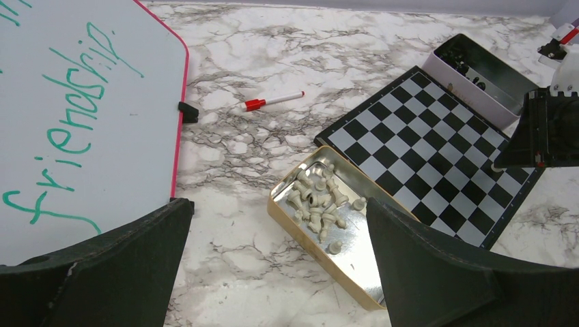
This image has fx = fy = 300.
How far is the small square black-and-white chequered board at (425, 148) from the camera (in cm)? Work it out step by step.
Real size ≈ 28.3 cm
Endpoints: (363, 102), (513, 214)
Size in the image = √((513 − 363)² + (214 − 102)²) = 187 px
Depth = focal length × real size ÷ size in the image = 300 × 28.3 ÷ 187 = 45.4 cm
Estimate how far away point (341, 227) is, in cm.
40.0
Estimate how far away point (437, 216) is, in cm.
41.4
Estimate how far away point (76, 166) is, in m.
0.278
